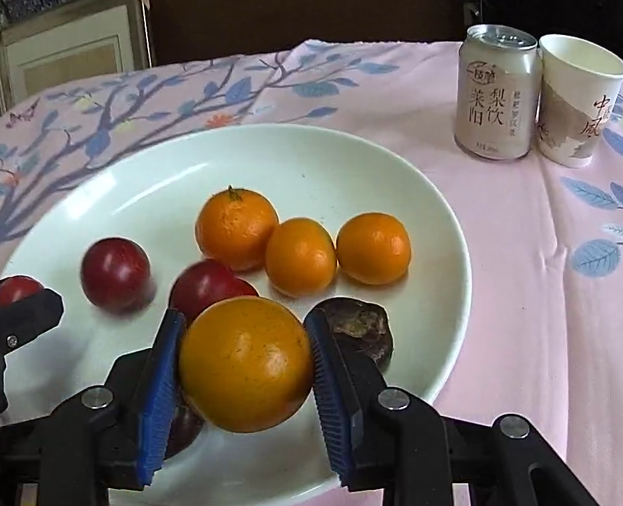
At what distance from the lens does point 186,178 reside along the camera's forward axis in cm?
28.5

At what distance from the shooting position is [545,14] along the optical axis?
74.4cm

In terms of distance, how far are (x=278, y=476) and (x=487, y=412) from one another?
95mm

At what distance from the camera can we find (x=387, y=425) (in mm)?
77

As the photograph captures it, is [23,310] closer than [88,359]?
Yes

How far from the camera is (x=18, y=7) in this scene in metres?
1.005

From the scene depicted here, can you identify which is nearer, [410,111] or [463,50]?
[463,50]

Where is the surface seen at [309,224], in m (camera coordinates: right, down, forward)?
(-0.001, -0.014, 0.204)

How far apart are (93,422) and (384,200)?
205 millimetres

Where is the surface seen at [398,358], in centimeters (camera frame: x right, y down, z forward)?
(3.9, 4.6, 17.6)

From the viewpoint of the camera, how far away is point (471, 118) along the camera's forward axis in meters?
0.281

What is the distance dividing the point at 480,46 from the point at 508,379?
0.695 ft

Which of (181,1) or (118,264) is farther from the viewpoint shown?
(181,1)

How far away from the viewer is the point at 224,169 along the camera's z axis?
28.8 cm

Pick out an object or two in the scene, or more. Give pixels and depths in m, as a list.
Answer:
- paper cup (578,108): 0.237 m
- large orange (246,367): 0.098 m
- drink can (495,95): 0.254 m

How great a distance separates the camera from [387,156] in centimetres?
24.8

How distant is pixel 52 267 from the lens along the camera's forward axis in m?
0.226

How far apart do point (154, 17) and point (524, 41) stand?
1041 millimetres
